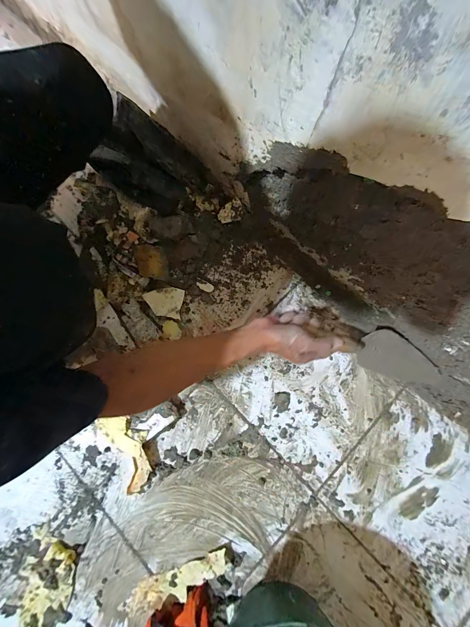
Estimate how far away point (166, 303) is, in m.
0.57
